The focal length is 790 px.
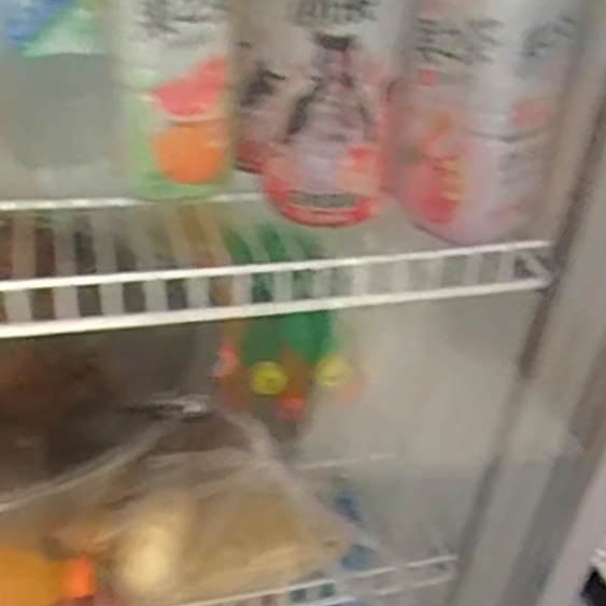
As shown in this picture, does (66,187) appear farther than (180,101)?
Yes

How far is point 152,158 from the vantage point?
1.715ft

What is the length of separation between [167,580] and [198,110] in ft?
1.116

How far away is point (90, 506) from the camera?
608 millimetres

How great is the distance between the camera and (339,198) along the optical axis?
50.9cm

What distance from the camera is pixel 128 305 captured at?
429mm

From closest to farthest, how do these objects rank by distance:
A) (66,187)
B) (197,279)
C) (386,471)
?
(197,279) < (66,187) < (386,471)

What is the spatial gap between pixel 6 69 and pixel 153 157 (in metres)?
0.124

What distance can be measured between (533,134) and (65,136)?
318 mm

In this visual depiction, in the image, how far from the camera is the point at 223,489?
64.3cm

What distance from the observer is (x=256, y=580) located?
1.980 feet

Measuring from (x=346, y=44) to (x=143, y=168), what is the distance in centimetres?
15.7

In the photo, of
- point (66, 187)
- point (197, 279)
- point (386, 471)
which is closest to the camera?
point (197, 279)

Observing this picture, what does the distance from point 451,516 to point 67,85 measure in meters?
0.482

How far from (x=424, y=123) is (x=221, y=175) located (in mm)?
149

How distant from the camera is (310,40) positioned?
18.11 inches

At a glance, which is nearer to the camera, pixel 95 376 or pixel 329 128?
pixel 329 128

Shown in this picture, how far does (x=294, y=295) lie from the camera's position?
0.454m

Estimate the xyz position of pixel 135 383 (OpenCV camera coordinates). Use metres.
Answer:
(-0.135, 0.065, 0.639)

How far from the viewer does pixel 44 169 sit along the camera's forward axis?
0.583m

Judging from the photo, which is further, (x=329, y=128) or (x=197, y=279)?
(x=329, y=128)

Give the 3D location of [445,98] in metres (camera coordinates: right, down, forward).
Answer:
(0.084, -0.121, 0.474)

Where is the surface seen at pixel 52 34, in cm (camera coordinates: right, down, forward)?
(-16.3, -17.4, 52.4)
